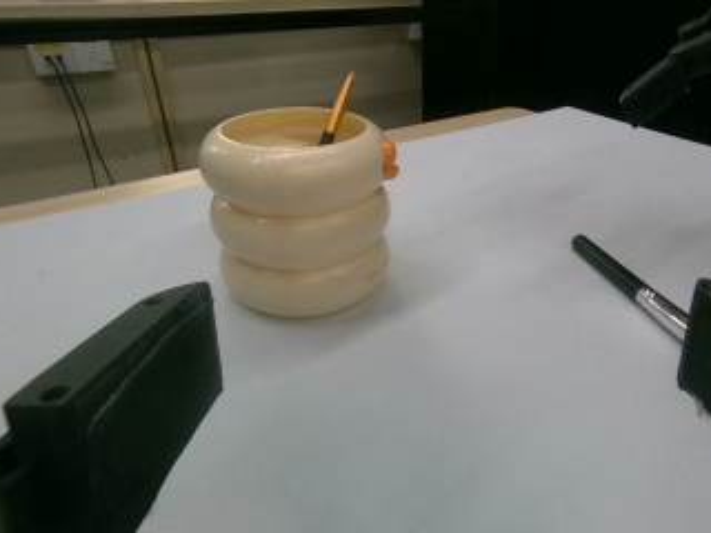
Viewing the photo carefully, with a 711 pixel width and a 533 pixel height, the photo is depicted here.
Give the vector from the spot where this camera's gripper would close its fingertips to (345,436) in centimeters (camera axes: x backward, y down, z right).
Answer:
(-10.1, 6.7, -2.4)

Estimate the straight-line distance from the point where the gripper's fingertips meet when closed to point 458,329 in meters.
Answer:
0.165

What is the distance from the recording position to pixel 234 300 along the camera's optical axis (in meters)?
0.299

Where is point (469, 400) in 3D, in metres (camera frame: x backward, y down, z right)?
(-0.226, 0.064, 0.055)

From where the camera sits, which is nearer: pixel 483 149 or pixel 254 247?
pixel 254 247

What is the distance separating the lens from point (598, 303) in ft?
0.938

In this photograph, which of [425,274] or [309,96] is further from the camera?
[309,96]

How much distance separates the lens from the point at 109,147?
138.5 cm

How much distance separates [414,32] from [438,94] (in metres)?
0.457

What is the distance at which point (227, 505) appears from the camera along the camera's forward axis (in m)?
0.189

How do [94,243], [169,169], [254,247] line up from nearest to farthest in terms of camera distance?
[254,247]
[94,243]
[169,169]

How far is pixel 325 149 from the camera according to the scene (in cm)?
23.6

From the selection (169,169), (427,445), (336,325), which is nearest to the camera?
(427,445)

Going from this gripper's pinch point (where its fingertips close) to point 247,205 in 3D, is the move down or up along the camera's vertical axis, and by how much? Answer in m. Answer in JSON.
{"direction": "up", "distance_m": 0.038}

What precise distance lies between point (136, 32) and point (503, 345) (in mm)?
1012

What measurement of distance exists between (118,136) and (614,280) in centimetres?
141.2

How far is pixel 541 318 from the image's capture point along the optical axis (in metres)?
0.276

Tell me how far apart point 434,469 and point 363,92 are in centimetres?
176.2

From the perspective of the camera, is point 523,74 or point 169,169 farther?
point 169,169

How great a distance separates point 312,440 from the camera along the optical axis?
0.695 feet

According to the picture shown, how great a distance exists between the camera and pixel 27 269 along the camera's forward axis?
1.107 ft

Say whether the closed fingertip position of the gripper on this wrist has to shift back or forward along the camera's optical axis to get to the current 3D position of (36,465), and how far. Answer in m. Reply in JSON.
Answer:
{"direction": "back", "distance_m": 0.052}

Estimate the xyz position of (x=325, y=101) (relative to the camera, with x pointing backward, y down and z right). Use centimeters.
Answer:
(-172.6, -58.7, -10.3)

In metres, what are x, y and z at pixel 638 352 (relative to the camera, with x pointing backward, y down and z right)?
(-0.249, 0.047, 0.154)

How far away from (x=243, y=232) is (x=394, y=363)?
0.103 metres

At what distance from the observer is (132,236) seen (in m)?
0.372

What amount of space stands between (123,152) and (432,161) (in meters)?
1.188
